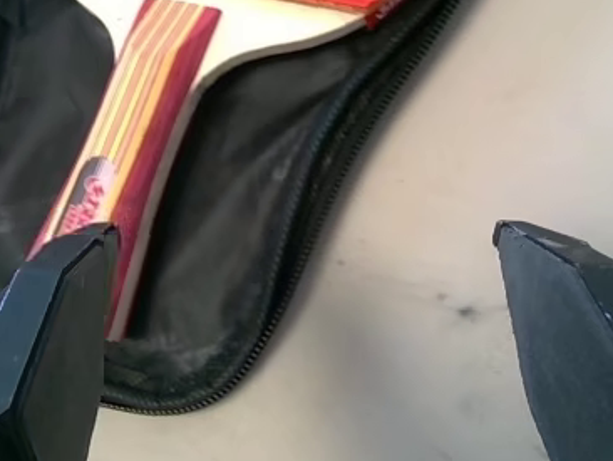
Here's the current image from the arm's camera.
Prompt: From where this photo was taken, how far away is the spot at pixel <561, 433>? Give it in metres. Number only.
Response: 0.101

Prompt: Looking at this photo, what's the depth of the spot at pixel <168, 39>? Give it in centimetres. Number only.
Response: 17.7

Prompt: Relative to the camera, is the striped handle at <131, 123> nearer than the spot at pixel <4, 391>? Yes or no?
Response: no

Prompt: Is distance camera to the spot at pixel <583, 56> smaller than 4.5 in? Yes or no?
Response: no

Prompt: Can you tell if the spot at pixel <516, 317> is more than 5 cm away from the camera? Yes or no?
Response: yes

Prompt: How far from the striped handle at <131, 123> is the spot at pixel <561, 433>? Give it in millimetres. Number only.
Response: 123

